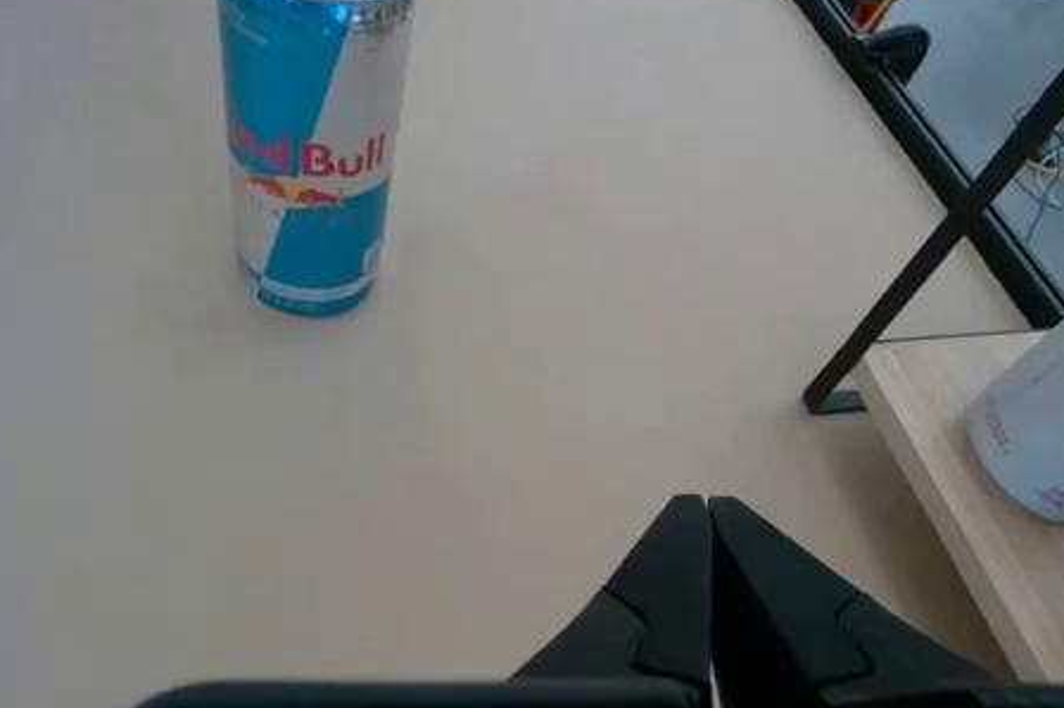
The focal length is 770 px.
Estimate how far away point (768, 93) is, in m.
0.55
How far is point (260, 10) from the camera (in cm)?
21.8
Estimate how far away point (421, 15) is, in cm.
45.6
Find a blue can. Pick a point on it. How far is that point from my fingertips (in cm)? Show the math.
Where the fingertips would meet: at (711, 530), depth ≈ 10.9 cm
Blue can: at (317, 22), depth ≈ 22.0 cm
Ahead = object depth − fingertip depth = 22.0 − 10.9 = 11.1 cm
Right of the fingertips ≈ -10.2 cm
Down from the fingertips ≈ -12.7 cm
Total distance = √(ahead² + right² + down²) = √(11.1² + (-10.2)² + (-12.7)²) = 19.7 cm
